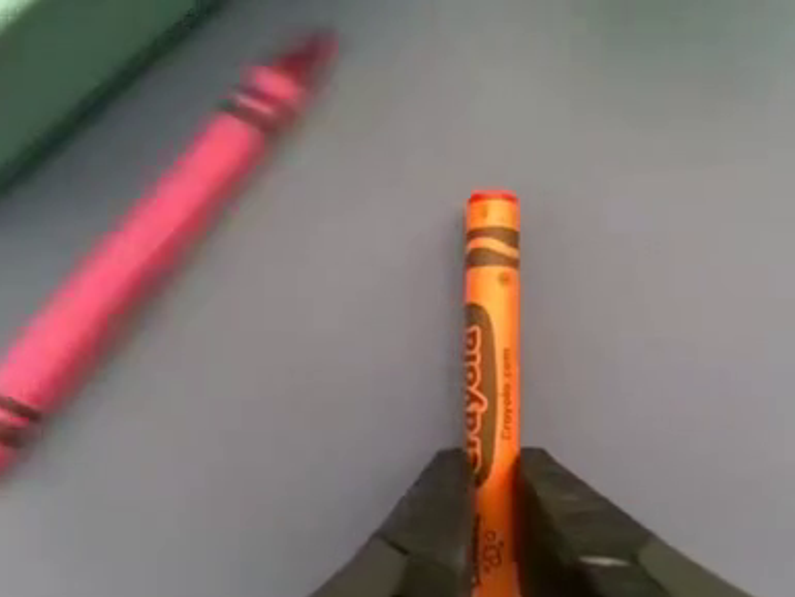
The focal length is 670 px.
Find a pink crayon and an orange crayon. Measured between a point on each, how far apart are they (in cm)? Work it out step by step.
Pink crayon: at (46, 364), depth ≈ 10.4 cm
Orange crayon: at (494, 207), depth ≈ 10.7 cm
Offset in the image plane ≈ 7.4 cm
Depth offset = 10.7 - 10.4 = 0.3 cm
Total distance = sqrt(offset in the image plane^2 + depth offset^2) = sqrt(7.4^2 + 0.3^2) = 7.4 cm
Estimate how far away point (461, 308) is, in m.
0.117
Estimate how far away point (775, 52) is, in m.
0.129
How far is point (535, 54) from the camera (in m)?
0.123
